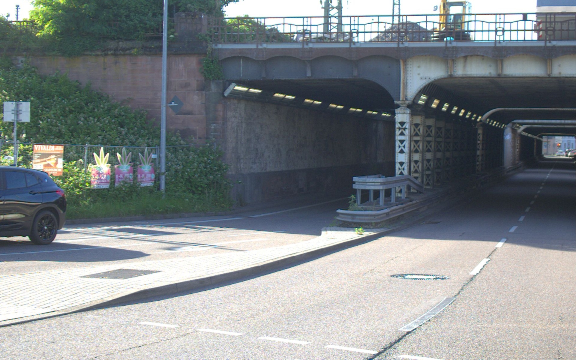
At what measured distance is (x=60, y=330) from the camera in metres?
9.52

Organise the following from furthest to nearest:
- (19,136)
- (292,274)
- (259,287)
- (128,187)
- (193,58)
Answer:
(193,58), (19,136), (128,187), (292,274), (259,287)

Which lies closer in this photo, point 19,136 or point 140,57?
point 19,136

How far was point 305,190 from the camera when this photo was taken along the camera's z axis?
4448 centimetres

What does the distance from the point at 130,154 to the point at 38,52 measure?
21.0ft

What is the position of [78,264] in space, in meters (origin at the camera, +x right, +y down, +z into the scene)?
(-3.26, 1.37, 16.13)

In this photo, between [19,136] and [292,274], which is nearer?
[292,274]

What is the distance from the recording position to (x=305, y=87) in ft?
128

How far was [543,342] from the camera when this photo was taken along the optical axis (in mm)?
9537

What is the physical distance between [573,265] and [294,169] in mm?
25822

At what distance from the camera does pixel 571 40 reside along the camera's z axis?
3213 centimetres

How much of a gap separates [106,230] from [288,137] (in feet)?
59.4

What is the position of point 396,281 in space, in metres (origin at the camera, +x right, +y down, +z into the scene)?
(1.55, 1.47, 14.42)

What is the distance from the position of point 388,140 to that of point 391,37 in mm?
28786

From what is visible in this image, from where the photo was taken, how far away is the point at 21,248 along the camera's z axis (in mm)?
19284

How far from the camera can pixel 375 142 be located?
6052 centimetres

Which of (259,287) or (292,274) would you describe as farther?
(292,274)

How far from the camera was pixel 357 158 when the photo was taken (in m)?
55.5

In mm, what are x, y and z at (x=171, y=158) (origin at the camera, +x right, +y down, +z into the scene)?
(-3786, -588, 33957)

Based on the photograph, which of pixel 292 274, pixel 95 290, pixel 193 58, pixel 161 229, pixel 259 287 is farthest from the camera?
pixel 193 58

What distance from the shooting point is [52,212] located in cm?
2000

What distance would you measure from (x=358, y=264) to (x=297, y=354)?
28.5 feet

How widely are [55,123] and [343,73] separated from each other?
967cm
